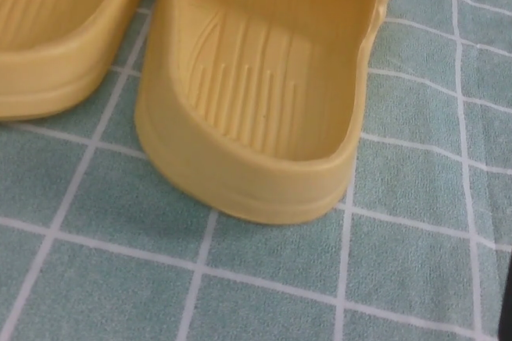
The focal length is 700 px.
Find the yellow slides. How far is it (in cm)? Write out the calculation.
Location: (247, 33)
Edge pixels: (155, 9), (374, 41)
Size in pixels = sqrt((374 - 155)^2 + (41 - 9)^2) = 221 px
True size: about 9.1 cm
Distance = focal length * true size / size in pixels = 700 * 9.1 / 221 = 28.8 cm
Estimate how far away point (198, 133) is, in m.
0.22
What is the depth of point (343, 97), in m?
0.27
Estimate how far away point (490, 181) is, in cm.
28.6
